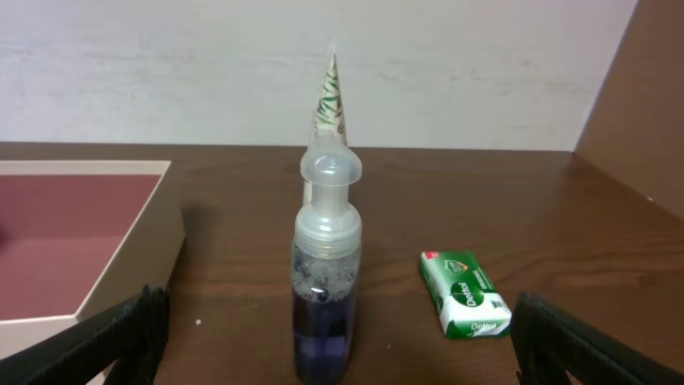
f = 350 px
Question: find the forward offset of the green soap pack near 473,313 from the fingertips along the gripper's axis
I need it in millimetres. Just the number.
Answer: 143

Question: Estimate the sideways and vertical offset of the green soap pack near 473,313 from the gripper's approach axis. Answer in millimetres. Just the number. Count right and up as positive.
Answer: 109, -136

